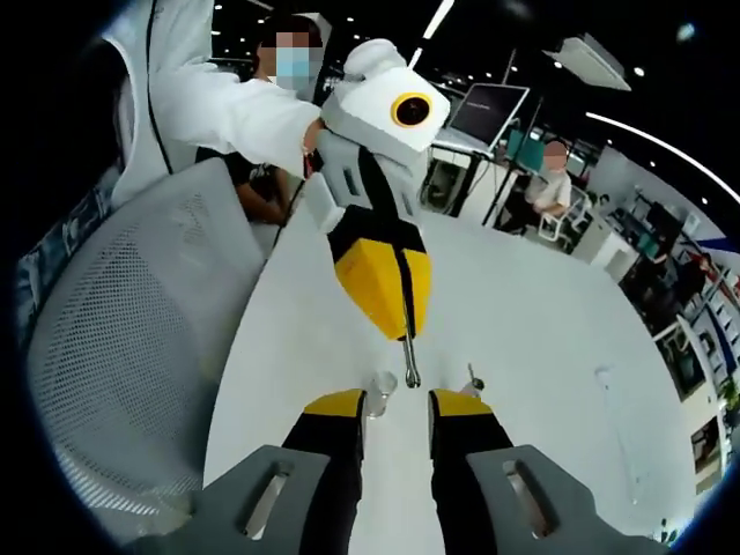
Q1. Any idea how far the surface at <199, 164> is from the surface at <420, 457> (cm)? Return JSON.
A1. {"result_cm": 39}

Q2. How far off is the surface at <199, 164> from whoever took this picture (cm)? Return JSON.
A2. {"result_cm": 20}

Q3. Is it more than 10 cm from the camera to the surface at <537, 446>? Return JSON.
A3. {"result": true}

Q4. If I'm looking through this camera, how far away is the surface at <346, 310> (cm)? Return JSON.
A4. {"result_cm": 30}

